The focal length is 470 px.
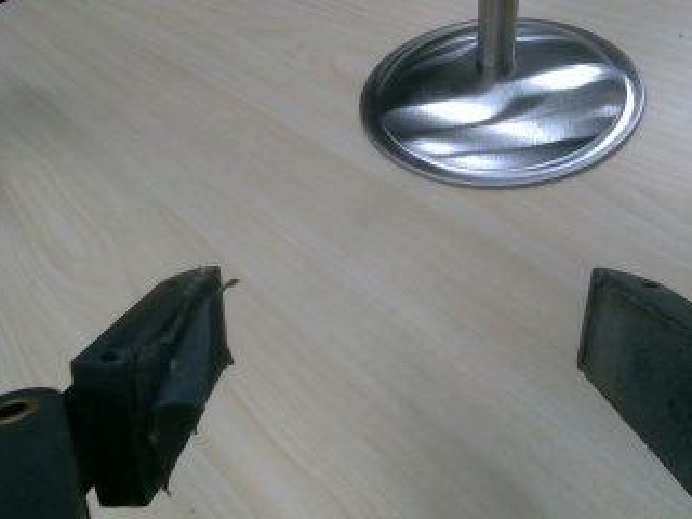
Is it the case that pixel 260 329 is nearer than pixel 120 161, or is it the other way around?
pixel 260 329

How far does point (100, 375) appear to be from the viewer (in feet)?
0.208

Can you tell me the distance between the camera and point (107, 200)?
267mm

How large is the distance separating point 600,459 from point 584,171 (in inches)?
5.02

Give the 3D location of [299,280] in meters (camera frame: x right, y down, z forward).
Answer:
(-0.021, 0.009, 0.211)

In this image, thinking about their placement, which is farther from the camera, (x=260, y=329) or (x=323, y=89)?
(x=323, y=89)

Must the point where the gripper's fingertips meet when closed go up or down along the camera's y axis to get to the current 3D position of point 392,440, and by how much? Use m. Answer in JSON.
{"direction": "down", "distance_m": 0.057}

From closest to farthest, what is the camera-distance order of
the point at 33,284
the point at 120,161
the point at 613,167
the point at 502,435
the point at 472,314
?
the point at 502,435
the point at 472,314
the point at 613,167
the point at 33,284
the point at 120,161

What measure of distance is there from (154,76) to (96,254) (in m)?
0.153

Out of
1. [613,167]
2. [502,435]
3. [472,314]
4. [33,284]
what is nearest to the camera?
[502,435]

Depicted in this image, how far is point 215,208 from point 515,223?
0.149 metres

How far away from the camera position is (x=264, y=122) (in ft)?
0.918

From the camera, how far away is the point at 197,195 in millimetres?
254

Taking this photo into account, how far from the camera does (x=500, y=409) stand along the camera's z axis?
0.537ft

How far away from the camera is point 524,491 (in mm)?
148

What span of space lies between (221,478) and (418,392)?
77 millimetres

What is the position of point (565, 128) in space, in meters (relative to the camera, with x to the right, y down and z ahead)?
(0.108, -0.064, 0.227)

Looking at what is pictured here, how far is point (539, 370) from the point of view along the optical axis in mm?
168

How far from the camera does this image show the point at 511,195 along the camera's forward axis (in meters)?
0.215

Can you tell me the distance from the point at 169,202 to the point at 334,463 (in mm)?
165

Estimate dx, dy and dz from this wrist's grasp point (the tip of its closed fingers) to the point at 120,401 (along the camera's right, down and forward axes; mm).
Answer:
(-42, 13, -48)

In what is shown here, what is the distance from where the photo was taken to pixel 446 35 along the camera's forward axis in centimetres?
28.5

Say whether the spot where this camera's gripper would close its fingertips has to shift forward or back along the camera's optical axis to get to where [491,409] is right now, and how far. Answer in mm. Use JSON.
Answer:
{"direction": "forward", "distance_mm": 52}

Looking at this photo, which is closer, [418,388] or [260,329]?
[418,388]

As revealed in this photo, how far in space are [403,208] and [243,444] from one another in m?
0.123

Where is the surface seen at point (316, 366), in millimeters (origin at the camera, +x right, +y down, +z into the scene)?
(-11, 42, 186)

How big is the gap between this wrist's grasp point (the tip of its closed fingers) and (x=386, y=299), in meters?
0.086
